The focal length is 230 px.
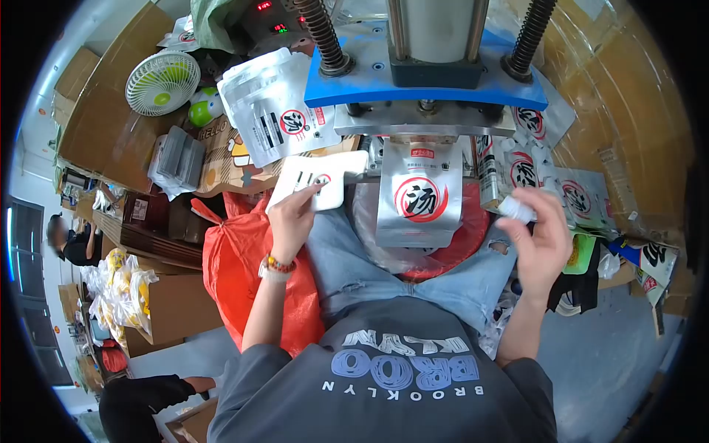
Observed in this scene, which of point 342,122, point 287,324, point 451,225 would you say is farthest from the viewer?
point 287,324

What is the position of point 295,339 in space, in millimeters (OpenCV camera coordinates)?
(-139, 278, 446)

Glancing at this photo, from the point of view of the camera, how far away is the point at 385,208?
0.338 meters

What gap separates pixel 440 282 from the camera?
1.637 ft

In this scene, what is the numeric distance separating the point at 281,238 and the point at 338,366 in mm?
203

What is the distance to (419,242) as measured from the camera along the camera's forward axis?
374mm

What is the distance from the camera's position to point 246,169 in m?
0.470

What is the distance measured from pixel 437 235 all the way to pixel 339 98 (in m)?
0.265

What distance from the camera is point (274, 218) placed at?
0.330 meters

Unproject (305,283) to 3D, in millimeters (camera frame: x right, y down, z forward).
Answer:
(-113, 145, 474)

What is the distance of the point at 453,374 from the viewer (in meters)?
0.196

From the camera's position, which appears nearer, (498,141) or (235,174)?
(498,141)

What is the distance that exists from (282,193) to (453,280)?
0.426 meters

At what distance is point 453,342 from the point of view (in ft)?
0.898

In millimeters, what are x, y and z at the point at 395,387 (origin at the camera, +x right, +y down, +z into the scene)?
(42, 184, 191)

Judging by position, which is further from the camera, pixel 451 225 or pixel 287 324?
pixel 287 324

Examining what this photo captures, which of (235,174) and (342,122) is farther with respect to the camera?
(235,174)

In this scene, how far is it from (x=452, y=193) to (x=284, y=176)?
31.5 centimetres

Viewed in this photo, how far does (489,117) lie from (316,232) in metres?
0.435

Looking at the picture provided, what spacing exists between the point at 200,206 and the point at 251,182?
13.1 cm

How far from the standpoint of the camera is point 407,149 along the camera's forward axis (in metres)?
0.340

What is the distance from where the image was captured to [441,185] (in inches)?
12.81

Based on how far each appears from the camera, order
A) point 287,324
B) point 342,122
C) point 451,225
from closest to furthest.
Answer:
1. point 342,122
2. point 451,225
3. point 287,324
